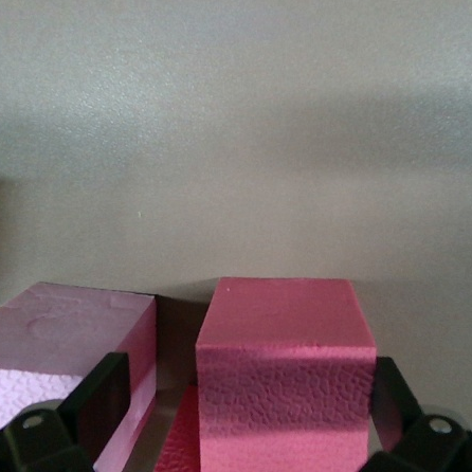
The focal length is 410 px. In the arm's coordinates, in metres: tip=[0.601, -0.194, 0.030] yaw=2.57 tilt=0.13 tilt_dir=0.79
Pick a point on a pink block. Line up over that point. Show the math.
Pink block: at (286, 371)
Where the gripper would land: (250, 377)
Gap right in the picture ≈ 0.014 m
Gap up in the picture ≈ 0.017 m
Picture right, in the arm's axes = (cos(yaw), sin(yaw)) = (cos(2.57), sin(2.57)) = (-0.841, 0.541)
Picture up, in the arm's axes = (-sin(yaw), cos(yaw)) = (-0.541, -0.841)
Move = gap right * picture right + gap up * picture up = 0.014 * (-0.841, 0.541) + 0.017 * (-0.541, -0.841) = (-0.021, -0.007) m
Goal = tip + move = (0.601, -0.194) + (-0.021, -0.007) = (0.580, -0.201) m
Length of the move = sqrt((-0.021)^2 + (-0.007)^2) = 0.022 m
Lined up before the move (within 0.02 m)? 0.022 >= 0.02, so no
